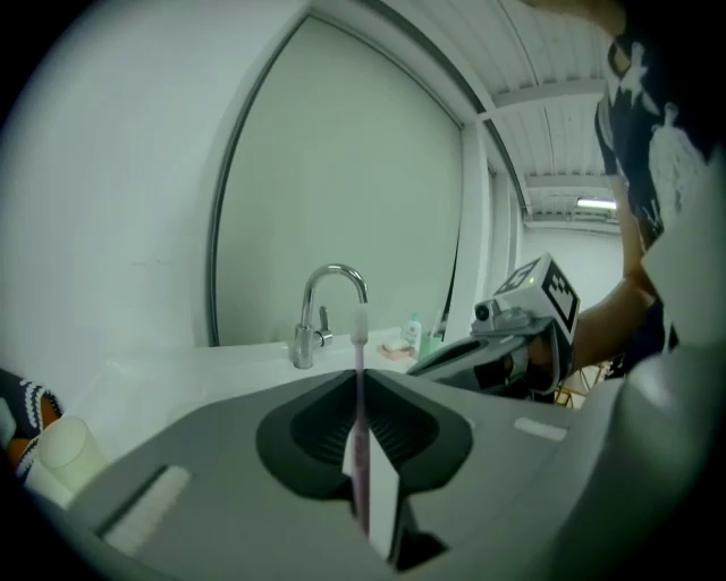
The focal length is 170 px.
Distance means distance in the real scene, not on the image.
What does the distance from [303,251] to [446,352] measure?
54.5 cm

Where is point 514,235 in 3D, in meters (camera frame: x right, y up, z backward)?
(2.473, 0.878, -2.159)

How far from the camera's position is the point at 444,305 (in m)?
1.32

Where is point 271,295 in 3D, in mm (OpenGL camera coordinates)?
(-300, -20, -532)

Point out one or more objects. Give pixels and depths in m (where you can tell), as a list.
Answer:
- toothbrush (360, 330): 0.121 m
- tap (326, 310)

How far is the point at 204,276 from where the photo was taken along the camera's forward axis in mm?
379

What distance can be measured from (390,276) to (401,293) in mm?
135

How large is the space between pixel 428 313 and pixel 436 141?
126.8 cm

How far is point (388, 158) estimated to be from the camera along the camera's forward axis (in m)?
0.73

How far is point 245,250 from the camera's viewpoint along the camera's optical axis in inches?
18.17

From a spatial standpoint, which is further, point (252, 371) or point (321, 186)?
point (321, 186)

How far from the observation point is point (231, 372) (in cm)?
30.4

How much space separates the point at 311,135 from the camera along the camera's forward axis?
19.71 inches

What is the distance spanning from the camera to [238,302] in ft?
1.54

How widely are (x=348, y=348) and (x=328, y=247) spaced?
0.37 m

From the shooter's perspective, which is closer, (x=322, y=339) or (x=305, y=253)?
(x=322, y=339)

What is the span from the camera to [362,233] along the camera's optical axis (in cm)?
71.8
